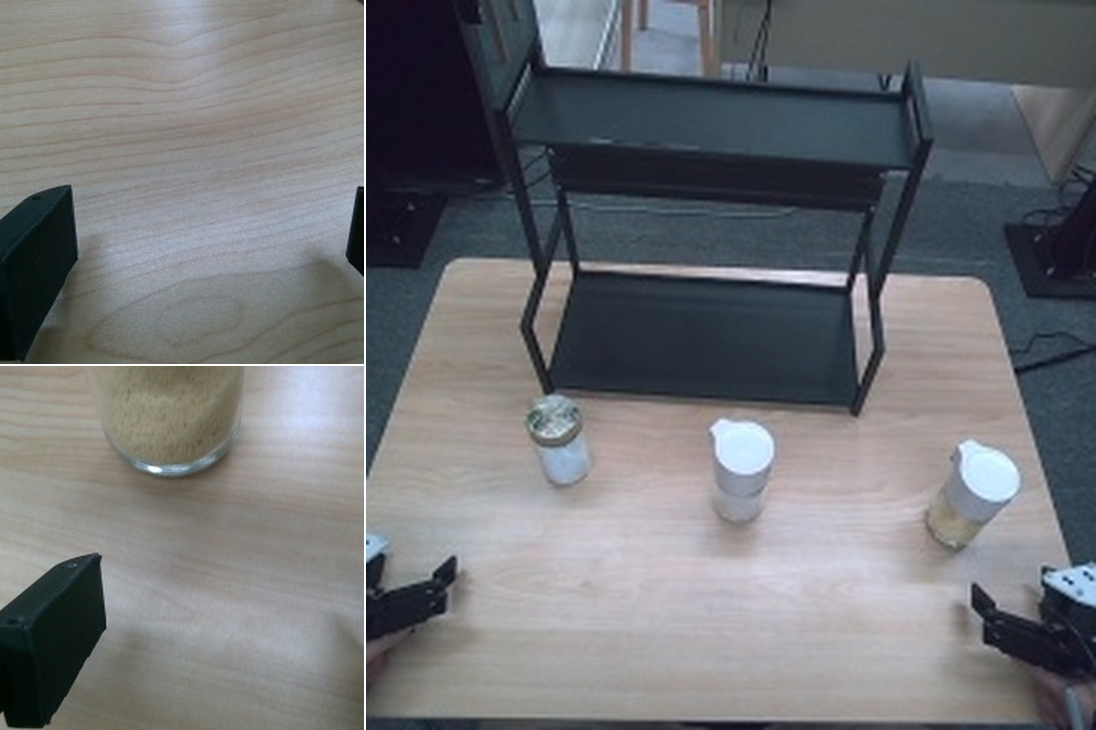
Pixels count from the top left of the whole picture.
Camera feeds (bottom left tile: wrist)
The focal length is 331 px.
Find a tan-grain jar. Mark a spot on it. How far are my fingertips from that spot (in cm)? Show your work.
Where the fingertips would meet: at (238, 567), depth ~ 11.2 cm
Tan-grain jar: at (167, 418), depth ~ 12.1 cm
Forward = object depth - fingertip depth = 12.1 - 11.2 = 0.9 cm
Right of the fingertips ~ -2.5 cm
Down from the fingertips ~ -5.4 cm
Total distance = sqrt(forward**2 + right**2 + down**2) = sqrt(0.9**2 + (-2.5)**2 + (-5.4)**2) = 6.0 cm
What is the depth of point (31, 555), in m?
0.127
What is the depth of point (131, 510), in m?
0.136
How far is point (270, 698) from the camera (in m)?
0.099
